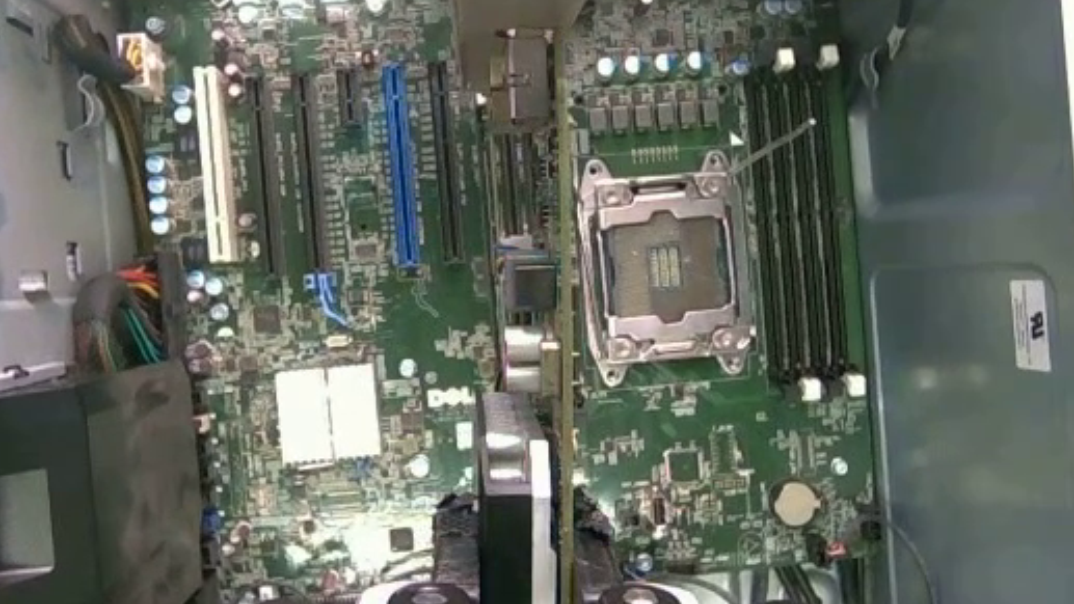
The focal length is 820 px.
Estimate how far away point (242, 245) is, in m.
0.37
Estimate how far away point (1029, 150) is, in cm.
25.8
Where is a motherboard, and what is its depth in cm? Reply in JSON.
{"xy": [360, 229], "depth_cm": 37.1}
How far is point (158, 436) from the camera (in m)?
0.31
